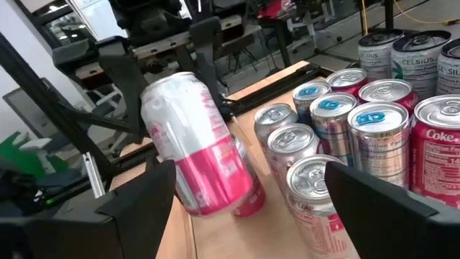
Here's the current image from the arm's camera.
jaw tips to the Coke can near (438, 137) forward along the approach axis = 0.096 metres.
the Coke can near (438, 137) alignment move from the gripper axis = Right 0.172 metres, down 0.023 metres.
